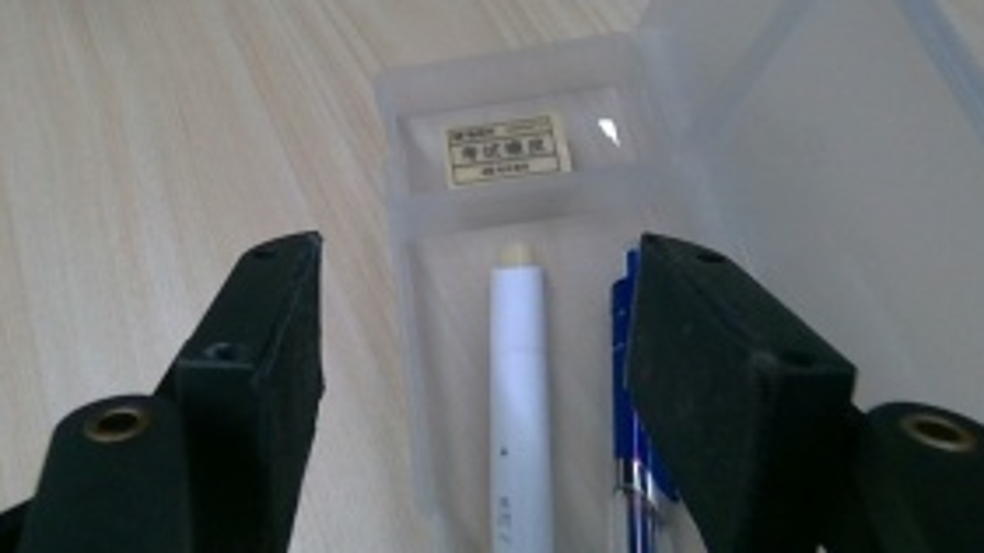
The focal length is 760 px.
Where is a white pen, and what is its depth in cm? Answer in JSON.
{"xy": [520, 407], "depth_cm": 16.5}
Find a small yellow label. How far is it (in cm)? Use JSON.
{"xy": [506, 145], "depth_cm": 21.5}
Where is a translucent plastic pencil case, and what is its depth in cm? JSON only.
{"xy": [572, 166], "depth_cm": 21.0}
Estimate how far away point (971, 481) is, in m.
0.061
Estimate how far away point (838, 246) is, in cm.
14.1
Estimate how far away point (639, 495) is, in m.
0.158
